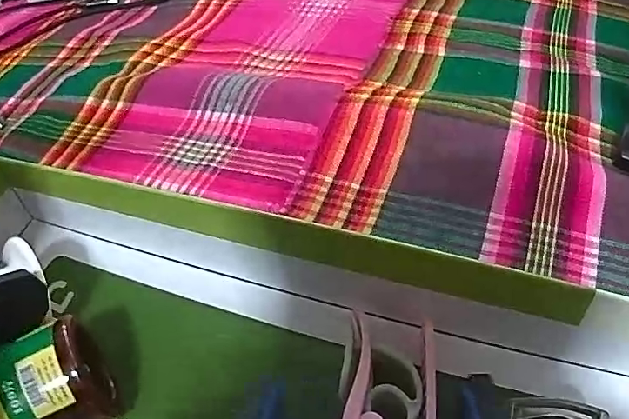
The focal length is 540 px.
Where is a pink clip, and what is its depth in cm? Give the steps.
Location: (415, 395)
Edges: (344, 406), (435, 406)
Apparent span = 435 - 344 = 91 px
Real span ≈ 2.1 cm
Distance from the camera = focal length · real span / apparent span = 540 · 2.1 / 91 = 12.5 cm
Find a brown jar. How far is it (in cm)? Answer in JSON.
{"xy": [43, 388], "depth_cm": 11.3}
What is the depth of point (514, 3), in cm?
27.4
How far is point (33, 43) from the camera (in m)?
0.296
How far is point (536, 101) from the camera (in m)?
0.216
